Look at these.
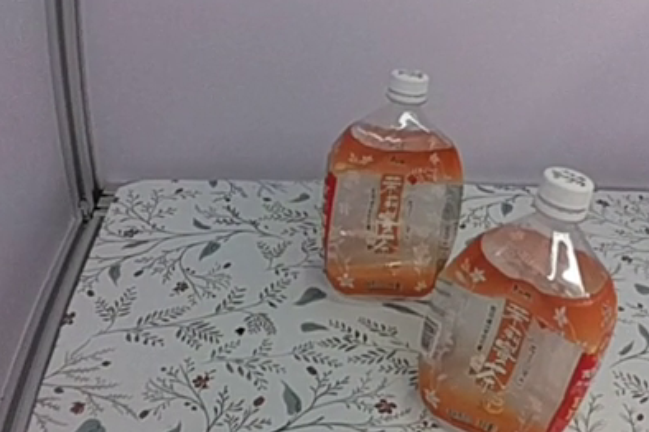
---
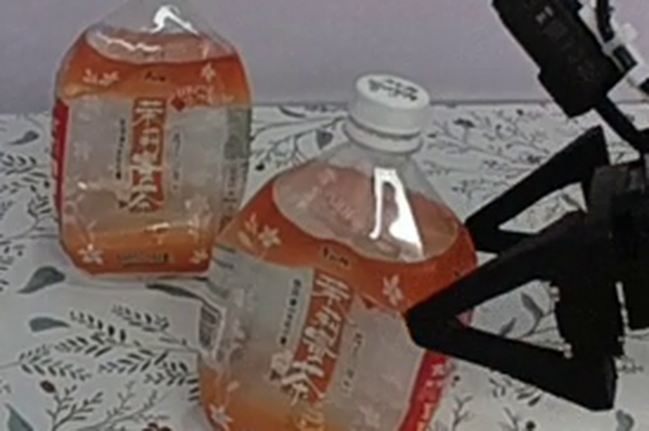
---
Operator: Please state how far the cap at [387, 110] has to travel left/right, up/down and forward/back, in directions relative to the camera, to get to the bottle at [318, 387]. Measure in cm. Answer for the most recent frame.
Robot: Left: 2.1cm / down: 12.0cm / forward: 6.1cm
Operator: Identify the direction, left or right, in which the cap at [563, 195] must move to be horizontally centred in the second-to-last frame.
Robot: Left
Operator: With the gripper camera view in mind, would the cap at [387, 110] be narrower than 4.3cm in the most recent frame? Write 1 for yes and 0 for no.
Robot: 1
